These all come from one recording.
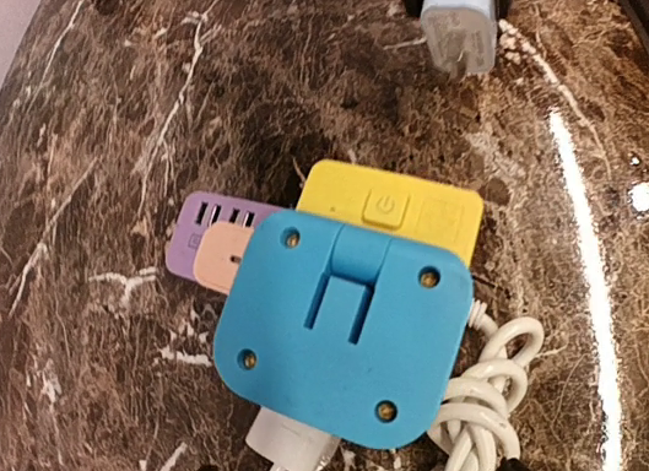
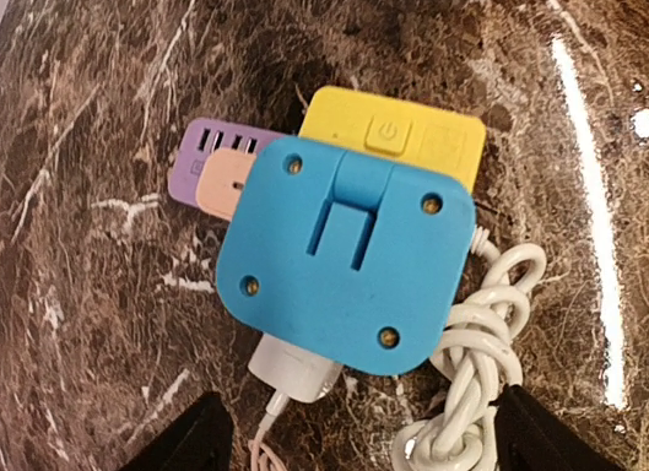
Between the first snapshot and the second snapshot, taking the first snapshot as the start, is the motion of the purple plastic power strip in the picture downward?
No
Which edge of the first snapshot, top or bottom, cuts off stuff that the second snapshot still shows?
Bottom
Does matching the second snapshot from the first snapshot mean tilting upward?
No
